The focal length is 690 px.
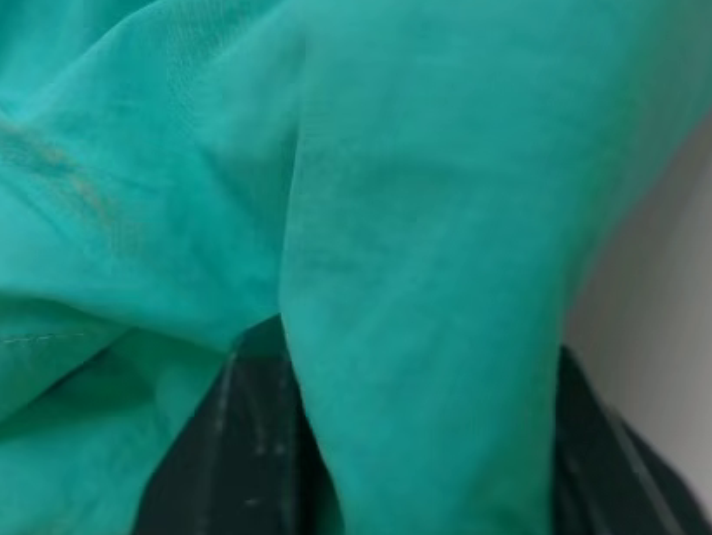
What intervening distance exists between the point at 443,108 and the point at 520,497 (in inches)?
1.36

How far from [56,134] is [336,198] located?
5.5 centimetres

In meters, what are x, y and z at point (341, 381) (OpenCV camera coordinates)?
(-0.001, 0.010, 0.061)

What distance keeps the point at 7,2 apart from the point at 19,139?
0.055 metres

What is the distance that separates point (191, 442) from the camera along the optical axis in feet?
0.194

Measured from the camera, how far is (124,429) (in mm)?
99

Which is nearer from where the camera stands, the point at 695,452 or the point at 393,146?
the point at 393,146

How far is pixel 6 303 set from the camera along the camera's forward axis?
0.091 m

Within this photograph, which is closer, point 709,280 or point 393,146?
point 393,146

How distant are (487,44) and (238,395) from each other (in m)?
0.039

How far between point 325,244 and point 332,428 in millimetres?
17

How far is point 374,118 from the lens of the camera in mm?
64

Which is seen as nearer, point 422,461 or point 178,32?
point 422,461

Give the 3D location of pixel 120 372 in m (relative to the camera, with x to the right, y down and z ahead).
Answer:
(-0.036, 0.016, 0.100)

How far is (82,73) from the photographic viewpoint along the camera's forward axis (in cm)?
10.0

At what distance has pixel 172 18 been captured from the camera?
0.099 metres

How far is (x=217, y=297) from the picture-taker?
9.0 cm

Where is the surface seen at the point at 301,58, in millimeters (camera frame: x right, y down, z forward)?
(-6, -24, 79)

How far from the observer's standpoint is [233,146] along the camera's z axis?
0.295ft

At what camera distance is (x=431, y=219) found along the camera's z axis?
0.199 ft

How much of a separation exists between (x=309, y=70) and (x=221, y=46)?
0.034 m
